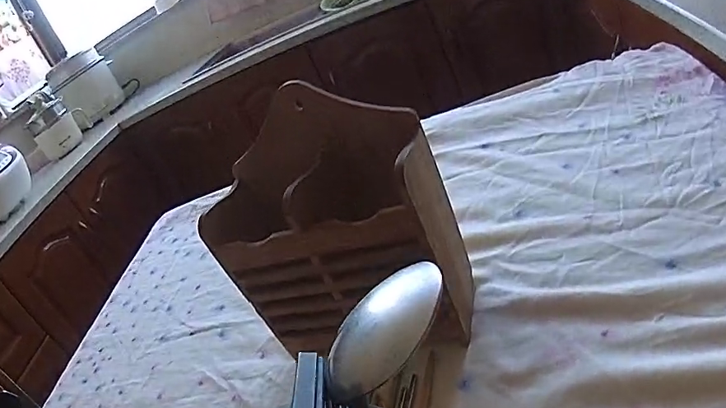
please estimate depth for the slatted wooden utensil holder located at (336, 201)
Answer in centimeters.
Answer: roughly 32.4 cm
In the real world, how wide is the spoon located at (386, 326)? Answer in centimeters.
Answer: roughly 1.7 cm
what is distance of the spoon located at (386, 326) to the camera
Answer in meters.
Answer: roughly 0.108 m
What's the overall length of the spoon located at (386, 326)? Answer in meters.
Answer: roughly 0.040 m
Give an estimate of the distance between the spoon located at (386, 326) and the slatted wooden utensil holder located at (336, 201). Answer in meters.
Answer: roughly 0.221 m
